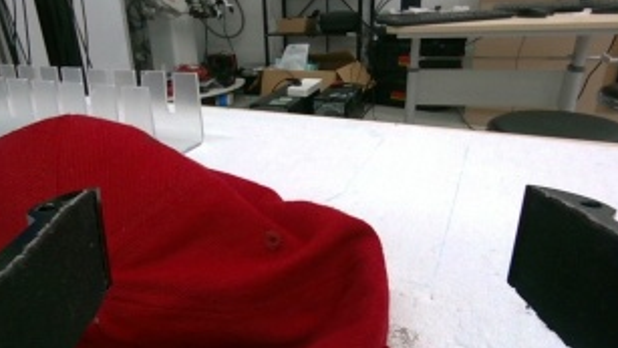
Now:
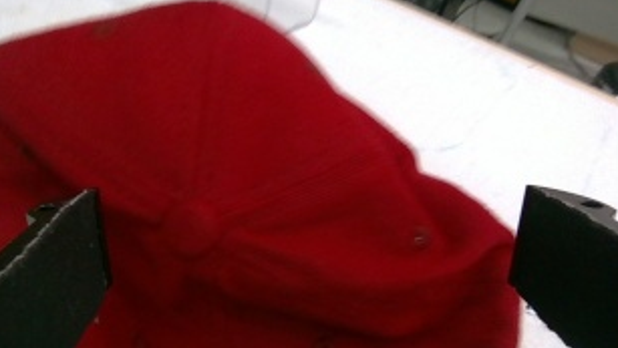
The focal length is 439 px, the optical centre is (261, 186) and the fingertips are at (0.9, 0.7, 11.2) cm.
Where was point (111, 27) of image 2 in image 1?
out of view
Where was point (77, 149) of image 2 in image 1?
out of view
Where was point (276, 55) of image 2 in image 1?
[116, 134]
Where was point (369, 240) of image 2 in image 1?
[229, 250]
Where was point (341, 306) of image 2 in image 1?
[218, 313]
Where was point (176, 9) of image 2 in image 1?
[33, 126]
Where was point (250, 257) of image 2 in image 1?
[125, 291]
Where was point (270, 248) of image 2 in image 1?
[141, 278]
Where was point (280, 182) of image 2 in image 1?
[138, 222]
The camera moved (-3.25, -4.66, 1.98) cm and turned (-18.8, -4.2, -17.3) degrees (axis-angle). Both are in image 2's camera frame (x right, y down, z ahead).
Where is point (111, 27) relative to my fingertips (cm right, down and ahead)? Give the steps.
Same point in image 1: out of view, so can't triangulate
Depth: about 13.7 cm
Right of the camera = (x - centre x) * depth / focal length = (111 - 261) * 13.7 / 439 = -4.7 cm
Down from the camera = (y - centre y) * depth / focal length = (27 - 186) * 13.7 / 439 = -5.0 cm
Offset = (right, down, depth) - fingertips = (-4.7, -5.0, 13.7) - (0.9, 0.7, 11.2) = (-5.6, -5.7, 2.5) cm
If I closed now, would that point be between the fingertips? no
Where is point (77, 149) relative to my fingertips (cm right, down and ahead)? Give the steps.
Same point in image 1: out of view, so can't triangulate
Depth: about 12.9 cm
Right of the camera = (x - centre x) * depth / focal length = (77 - 261) * 12.9 / 439 = -5.4 cm
Down from the camera = (y - centre y) * depth / focal length = (149 - 186) * 12.9 / 439 = -1.1 cm
Offset = (right, down, depth) - fingertips = (-5.4, -1.1, 12.9) - (0.9, 0.7, 11.2) = (-6.3, -1.8, 1.7) cm
If I closed now, would that point be between the fingertips? no
